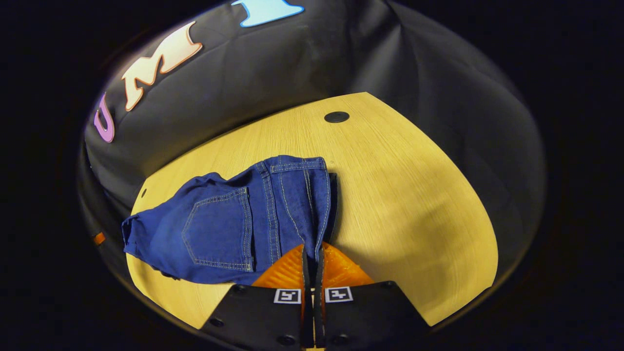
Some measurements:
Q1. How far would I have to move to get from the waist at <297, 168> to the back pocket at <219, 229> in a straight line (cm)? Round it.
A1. 14

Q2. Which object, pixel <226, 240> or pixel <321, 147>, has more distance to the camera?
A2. pixel <321, 147>

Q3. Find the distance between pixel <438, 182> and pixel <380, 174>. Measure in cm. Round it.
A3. 9

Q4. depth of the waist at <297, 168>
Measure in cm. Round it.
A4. 19

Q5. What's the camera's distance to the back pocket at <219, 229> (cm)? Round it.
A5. 18

